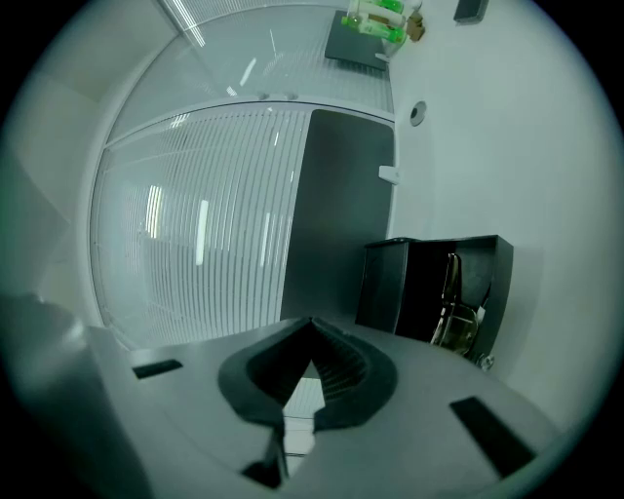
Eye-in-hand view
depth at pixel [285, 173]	36.6cm
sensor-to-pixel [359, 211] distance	34.2cm
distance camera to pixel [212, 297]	39.6cm
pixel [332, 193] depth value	33.7cm
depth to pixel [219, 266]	38.6cm
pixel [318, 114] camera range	31.7cm
